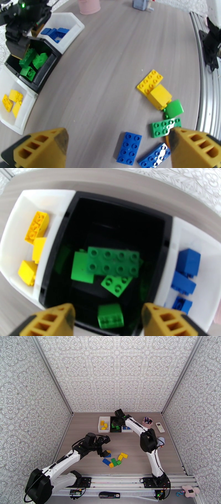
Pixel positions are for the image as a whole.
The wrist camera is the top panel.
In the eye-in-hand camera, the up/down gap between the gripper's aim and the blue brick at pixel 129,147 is 10.8 cm down.
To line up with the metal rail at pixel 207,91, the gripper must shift right.
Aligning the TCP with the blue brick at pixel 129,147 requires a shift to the right.
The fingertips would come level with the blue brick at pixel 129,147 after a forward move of 4.7 cm.
